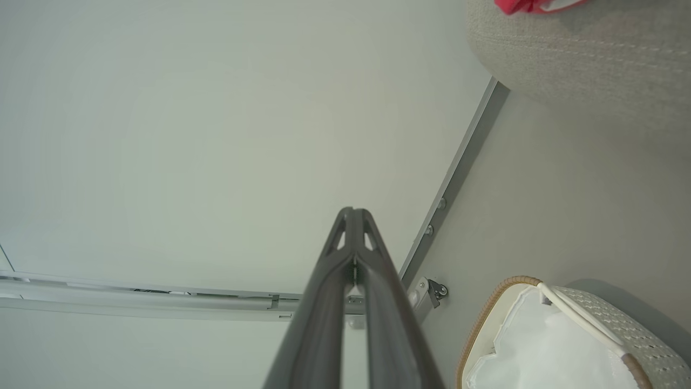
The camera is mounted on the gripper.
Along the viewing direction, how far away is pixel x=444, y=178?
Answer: 72cm
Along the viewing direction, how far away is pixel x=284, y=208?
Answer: 70cm
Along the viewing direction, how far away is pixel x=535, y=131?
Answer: 55cm
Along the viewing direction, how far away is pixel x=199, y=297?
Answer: 78cm
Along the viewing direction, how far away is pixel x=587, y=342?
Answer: 36cm
